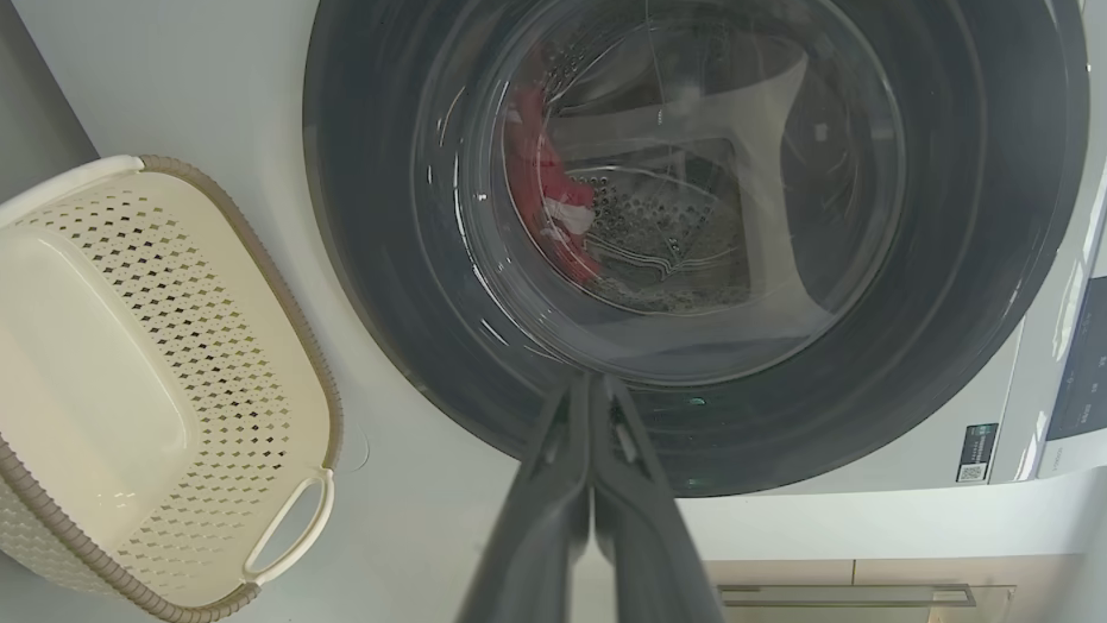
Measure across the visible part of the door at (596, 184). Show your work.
Real size ≈ 41.9 cm
Edge pixels: (309, 184), (1076, 184)
Apparent size = 1076 − 309 = 767 px
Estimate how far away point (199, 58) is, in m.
0.352
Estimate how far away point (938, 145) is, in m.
0.318
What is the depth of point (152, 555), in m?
0.370
